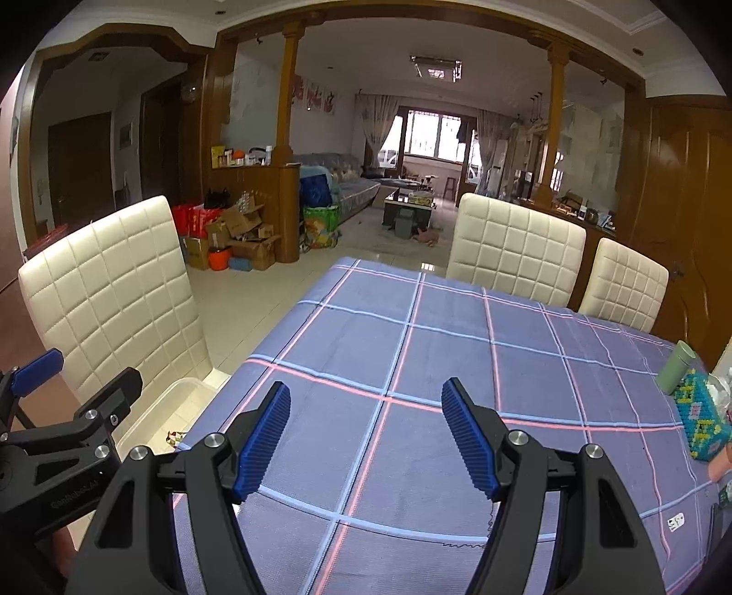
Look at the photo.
the spot at (283, 344) to the spot at (364, 143) straight line (cm): 595
nearer of the spot at (402, 73) and the spot at (231, 362): spot at (231, 362)
distance between the spot at (562, 214) and the spot at (264, 256) (cm): 244
depth of the spot at (283, 344) (cm): 41
the spot at (364, 143) depth value (cm): 517
Distance (the spot at (240, 488), the spot at (231, 362)) (cm): 155
the spot at (264, 256) camera range (cm): 228
